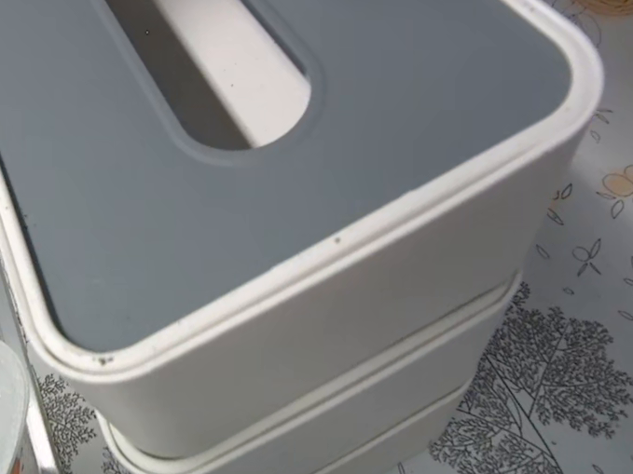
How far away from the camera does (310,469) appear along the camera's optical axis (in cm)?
21.5

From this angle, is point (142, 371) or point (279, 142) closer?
point (142, 371)

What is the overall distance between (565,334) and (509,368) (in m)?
0.03

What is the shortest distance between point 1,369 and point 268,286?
13.3 cm

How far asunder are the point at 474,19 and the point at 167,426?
10.3 cm

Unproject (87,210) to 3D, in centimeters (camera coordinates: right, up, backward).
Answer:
(-4.8, 0.5, -12.3)

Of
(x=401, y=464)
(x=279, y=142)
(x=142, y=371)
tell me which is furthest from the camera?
(x=401, y=464)

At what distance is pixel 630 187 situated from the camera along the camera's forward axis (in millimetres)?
348

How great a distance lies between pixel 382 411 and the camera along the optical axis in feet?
0.67

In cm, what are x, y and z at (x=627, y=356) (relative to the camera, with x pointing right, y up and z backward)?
(11.8, -4.4, -30.8)

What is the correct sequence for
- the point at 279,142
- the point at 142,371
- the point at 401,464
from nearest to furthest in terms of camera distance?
the point at 142,371
the point at 279,142
the point at 401,464

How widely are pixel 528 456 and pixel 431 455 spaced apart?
35mm

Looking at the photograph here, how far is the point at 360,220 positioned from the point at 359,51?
1.55 inches

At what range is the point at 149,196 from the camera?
12.5 centimetres

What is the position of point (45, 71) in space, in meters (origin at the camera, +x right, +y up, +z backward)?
(-0.067, 0.039, -0.142)

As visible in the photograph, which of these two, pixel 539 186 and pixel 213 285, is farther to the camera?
pixel 539 186

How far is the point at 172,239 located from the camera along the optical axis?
0.395ft

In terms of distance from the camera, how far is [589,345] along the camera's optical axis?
0.31 metres

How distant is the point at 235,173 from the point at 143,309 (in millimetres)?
32

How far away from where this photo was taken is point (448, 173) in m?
0.12

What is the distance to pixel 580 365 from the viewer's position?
30.6cm

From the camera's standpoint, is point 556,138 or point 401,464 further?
point 401,464

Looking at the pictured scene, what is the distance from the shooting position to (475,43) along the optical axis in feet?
0.46
